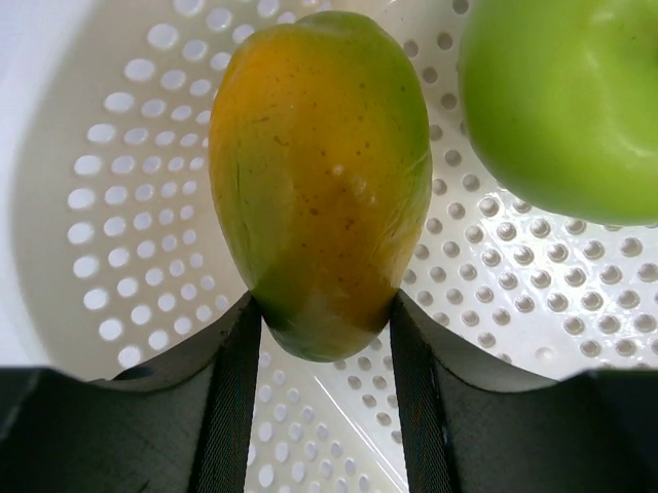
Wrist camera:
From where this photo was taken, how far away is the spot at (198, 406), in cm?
It's roughly 7.0 cm from the lens.
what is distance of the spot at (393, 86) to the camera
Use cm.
Depth: 9.8 cm.
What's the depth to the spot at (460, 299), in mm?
The camera is 170 mm from the spot at (460, 299).
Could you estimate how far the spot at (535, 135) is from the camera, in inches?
About 3.5 in.
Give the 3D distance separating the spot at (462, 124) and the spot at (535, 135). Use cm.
6.6 cm or so.
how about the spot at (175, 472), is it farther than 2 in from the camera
Yes.
